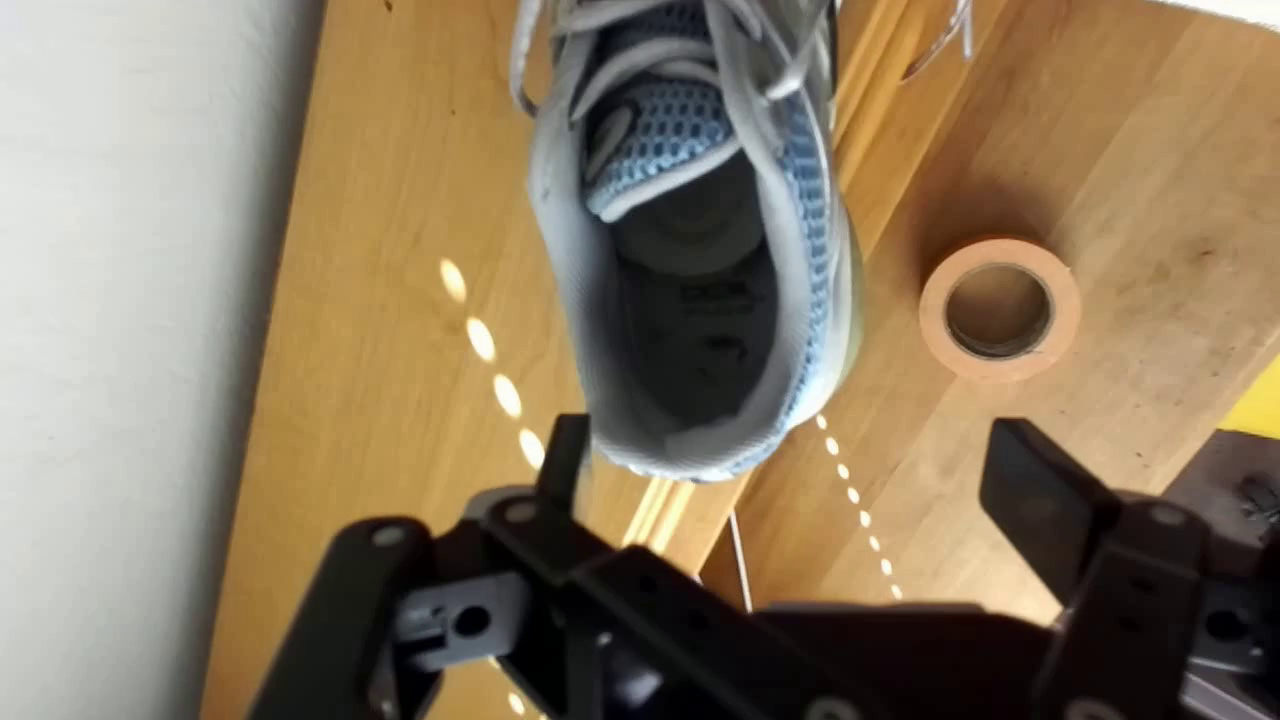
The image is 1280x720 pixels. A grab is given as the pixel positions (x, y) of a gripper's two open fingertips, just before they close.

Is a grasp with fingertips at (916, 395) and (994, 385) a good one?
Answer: No

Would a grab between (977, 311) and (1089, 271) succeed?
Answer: Yes

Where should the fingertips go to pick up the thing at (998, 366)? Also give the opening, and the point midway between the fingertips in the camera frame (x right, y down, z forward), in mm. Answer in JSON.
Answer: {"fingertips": [[974, 309], [1089, 274]], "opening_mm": 88, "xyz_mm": [317, -58, 606]}

